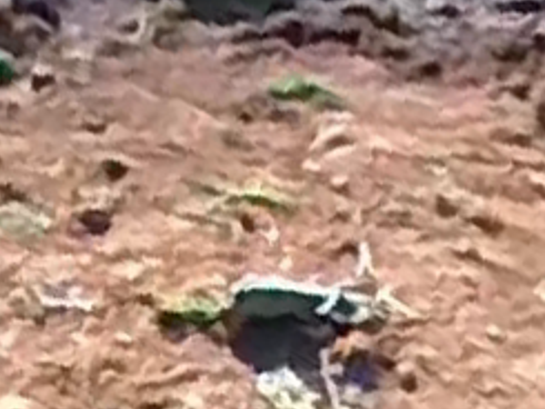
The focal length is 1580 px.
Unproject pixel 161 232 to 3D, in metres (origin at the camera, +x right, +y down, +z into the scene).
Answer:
(-0.099, 0.025, 1.398)

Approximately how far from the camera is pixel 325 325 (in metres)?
1.28

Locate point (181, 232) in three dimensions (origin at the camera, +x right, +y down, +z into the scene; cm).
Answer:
(-8.1, 2.5, 140.2)

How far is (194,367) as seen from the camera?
1224 mm

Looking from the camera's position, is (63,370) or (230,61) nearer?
(63,370)

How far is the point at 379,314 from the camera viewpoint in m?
1.30

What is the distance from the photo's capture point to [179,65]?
170.9cm

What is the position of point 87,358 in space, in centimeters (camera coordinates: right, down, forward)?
(-14.3, 12.0, 121.6)

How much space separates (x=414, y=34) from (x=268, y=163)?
39.1 centimetres

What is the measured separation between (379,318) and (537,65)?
61.2 centimetres

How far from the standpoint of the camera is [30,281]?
129.2 centimetres

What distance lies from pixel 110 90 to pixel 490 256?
1.467 ft

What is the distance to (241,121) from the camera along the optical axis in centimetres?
160.3

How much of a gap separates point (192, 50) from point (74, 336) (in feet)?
1.89

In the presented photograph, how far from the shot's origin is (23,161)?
57.10 inches

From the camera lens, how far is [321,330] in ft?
4.17

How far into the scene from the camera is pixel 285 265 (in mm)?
1371

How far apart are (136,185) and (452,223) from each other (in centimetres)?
29.5

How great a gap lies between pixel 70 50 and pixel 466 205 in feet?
1.51
